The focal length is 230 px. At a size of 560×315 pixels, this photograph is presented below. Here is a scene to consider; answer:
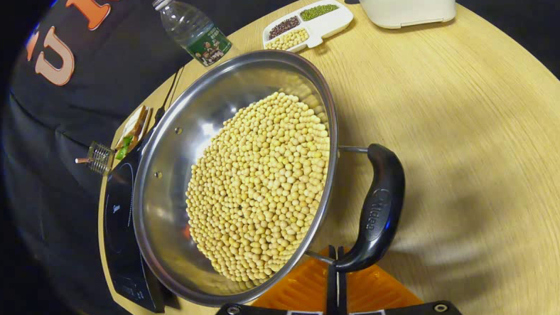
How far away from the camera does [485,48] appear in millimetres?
159

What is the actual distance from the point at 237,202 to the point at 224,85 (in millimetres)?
159

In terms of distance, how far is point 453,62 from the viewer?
0.574 feet

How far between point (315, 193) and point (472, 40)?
27.2 centimetres

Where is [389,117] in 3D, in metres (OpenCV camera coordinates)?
(0.095, -0.042, 0.188)

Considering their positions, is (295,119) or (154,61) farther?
(154,61)

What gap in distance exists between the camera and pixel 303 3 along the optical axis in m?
0.42

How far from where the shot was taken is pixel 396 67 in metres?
0.21

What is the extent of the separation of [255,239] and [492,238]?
0.634 ft

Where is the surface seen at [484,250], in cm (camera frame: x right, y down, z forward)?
(13.4, 7.2, 10.0)

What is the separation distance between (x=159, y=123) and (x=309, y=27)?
26.6cm

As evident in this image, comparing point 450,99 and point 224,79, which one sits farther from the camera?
point 224,79

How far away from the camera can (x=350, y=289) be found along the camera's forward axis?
0.09 meters

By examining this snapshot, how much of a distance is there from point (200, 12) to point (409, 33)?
28.1 cm

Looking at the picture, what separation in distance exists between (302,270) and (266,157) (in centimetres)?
14.1

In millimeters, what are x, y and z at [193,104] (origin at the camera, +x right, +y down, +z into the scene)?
(-116, -79, 288)

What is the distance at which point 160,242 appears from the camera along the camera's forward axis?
232 millimetres

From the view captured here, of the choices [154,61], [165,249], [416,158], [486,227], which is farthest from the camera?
[154,61]

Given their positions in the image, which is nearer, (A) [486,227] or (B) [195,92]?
(A) [486,227]

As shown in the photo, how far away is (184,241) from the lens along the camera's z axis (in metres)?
0.25

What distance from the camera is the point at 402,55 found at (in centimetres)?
21.3

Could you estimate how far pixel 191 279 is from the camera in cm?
18.7

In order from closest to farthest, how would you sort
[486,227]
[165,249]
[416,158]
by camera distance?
[486,227], [416,158], [165,249]
